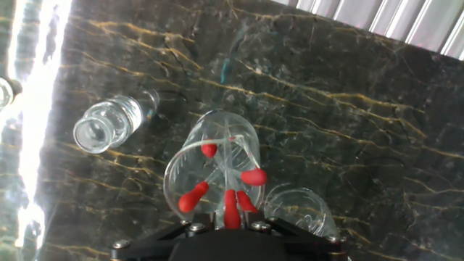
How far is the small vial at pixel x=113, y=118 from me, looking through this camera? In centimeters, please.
I'd estimate 31.1 cm.
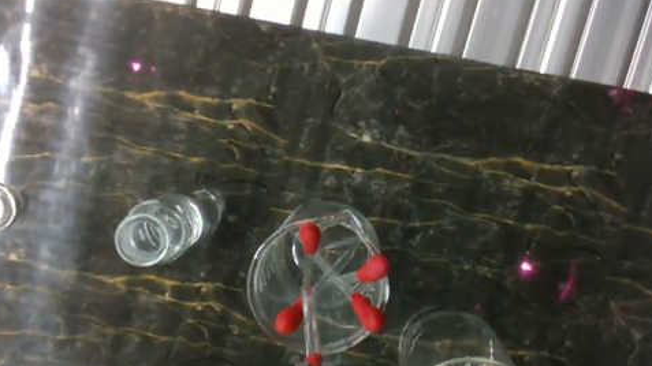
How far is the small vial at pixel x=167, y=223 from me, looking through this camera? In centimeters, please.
I'd estimate 41.7 cm.
